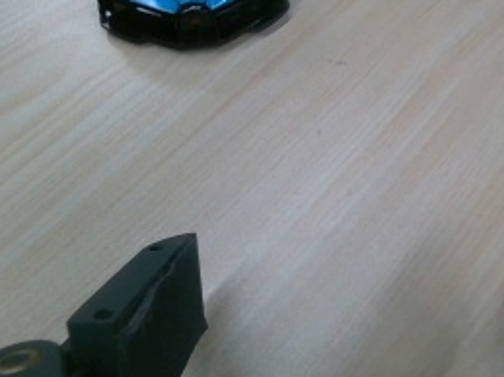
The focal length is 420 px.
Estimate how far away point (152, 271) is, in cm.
7.7
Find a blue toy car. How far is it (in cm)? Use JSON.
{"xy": [180, 22], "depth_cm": 14.3}
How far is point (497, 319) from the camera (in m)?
0.12
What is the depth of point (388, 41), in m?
0.16
